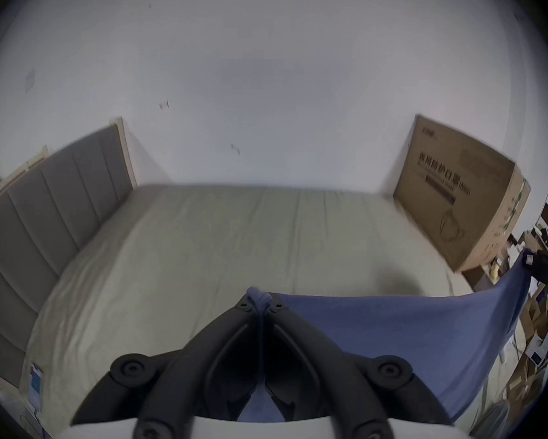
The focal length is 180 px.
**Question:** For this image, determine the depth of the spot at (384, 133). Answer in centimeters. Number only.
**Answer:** 76.7

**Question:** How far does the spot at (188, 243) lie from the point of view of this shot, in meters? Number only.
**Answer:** 0.539

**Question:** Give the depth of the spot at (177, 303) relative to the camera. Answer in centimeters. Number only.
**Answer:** 37.5

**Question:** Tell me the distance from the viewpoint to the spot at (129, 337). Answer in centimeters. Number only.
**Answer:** 27.4

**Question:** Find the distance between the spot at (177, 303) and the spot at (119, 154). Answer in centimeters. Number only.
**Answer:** 79.2

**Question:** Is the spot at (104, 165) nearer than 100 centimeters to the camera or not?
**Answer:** yes

